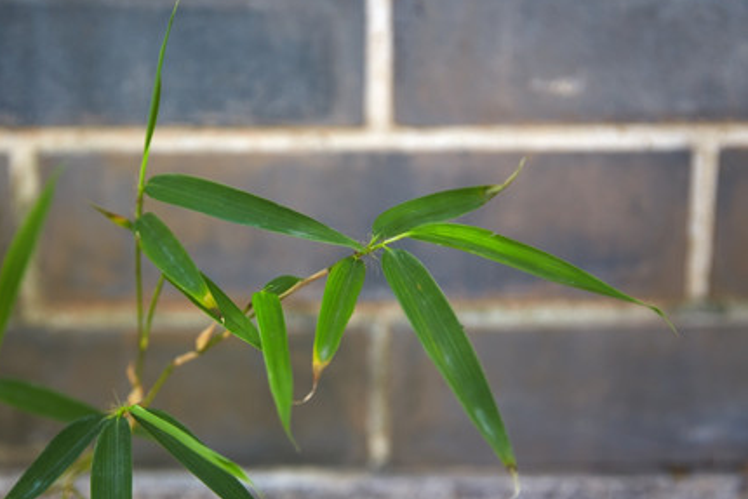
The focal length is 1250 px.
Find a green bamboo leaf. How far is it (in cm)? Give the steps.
Pixel: (520, 259)
Endpoints: (409, 232), (674, 329)
Apparent size = sqrt((674 - 409)^2 + (329 - 232)^2) = 282 px
True size ≈ 7.9 cm
Depth = focal length * true size / apparent size = 1250 * 7.9 / 282 = 35.0 cm
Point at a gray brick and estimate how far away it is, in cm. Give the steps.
Pixel: (355, 190)
Endpoints: (47, 232), (684, 216)
Apparent size = sqrt((684 - 47)^2 + (232 - 216)^2) = 637 px
True size ≈ 24.9 cm
Depth = focal length * true size / apparent size = 1250 * 24.9 / 637 = 48.9 cm
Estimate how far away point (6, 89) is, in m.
0.479
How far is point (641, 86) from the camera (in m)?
0.479
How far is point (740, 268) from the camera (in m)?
0.494
